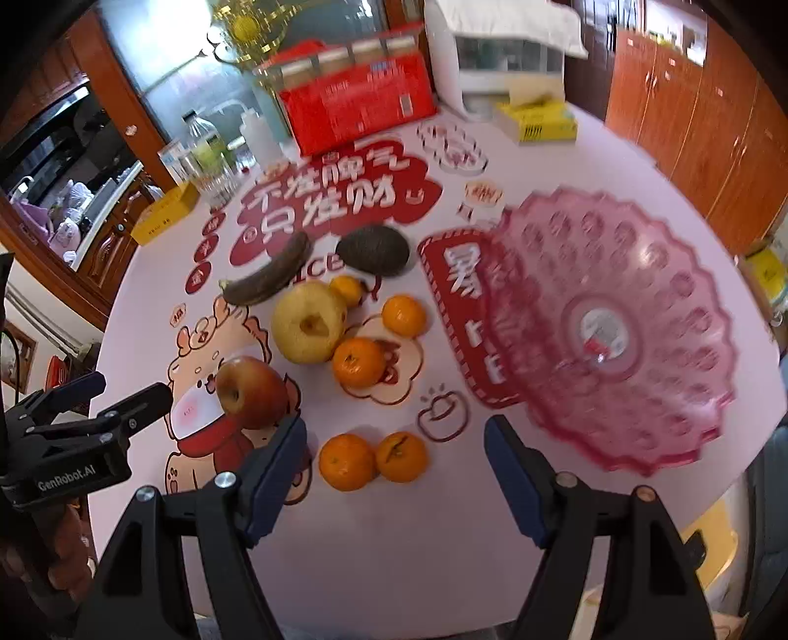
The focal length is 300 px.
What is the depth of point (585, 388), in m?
0.225
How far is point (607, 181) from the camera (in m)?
0.341
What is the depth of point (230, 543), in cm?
5.0
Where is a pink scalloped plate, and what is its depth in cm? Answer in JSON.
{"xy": [608, 323], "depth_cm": 24.3}
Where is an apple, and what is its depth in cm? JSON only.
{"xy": [308, 323], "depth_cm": 24.7}
